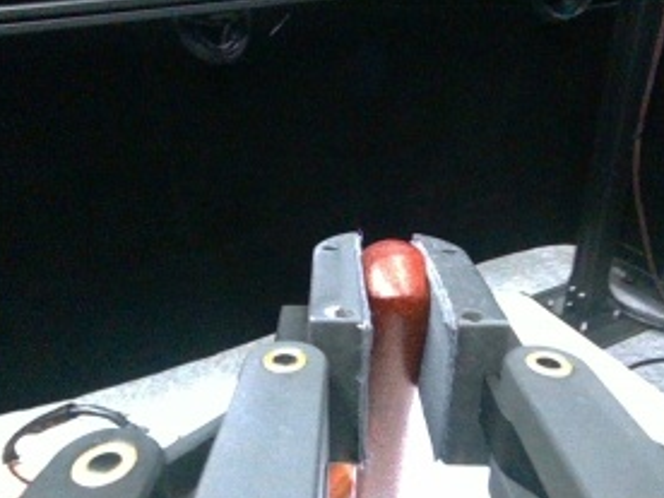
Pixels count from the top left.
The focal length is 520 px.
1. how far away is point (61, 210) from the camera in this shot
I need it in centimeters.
96.7 centimeters or so.
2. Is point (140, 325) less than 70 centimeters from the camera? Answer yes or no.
no
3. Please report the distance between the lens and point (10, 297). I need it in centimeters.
Its depth is about 100.1 centimeters.
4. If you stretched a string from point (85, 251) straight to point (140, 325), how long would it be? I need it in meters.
Just about 0.209 meters.
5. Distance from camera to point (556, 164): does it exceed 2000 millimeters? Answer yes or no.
no
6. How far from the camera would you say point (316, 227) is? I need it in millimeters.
Roughly 1196 millimeters.
